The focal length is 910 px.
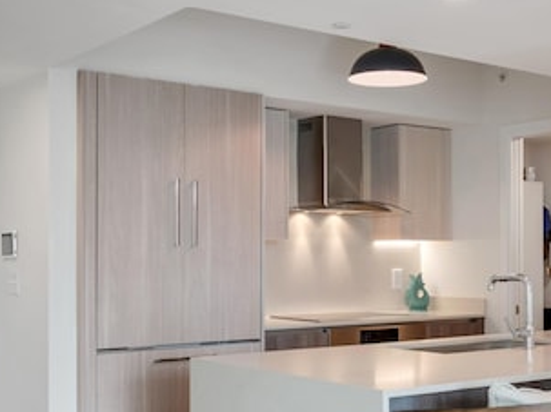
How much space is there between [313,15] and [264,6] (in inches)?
8.1

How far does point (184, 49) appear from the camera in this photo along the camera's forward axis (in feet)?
15.2

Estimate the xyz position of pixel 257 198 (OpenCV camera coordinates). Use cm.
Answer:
(-9, -4, 483)

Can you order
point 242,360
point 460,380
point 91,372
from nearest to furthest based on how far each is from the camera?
point 460,380 < point 242,360 < point 91,372

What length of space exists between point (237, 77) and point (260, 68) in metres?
0.16

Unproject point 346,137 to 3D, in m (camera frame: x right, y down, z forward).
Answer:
(0.44, -0.43, 5.67)

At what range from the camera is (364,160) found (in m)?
5.87

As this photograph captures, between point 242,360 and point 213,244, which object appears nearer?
point 242,360

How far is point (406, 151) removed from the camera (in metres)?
5.75

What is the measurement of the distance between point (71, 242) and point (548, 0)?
2.39 meters

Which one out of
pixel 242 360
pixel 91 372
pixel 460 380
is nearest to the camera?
pixel 460 380

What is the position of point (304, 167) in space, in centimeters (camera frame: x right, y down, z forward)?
(18, -23, 564)

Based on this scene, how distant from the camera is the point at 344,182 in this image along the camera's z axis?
5666 mm

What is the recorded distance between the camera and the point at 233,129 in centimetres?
477

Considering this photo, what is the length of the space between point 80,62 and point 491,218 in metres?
2.72

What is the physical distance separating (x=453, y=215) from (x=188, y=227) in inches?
83.4

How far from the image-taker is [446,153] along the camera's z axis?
19.6 ft

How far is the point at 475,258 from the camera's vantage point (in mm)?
5785

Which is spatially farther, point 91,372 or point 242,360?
point 91,372

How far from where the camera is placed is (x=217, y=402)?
3.00m

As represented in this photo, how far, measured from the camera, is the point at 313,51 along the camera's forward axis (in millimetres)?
5112

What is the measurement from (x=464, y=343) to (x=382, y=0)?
56.9 inches
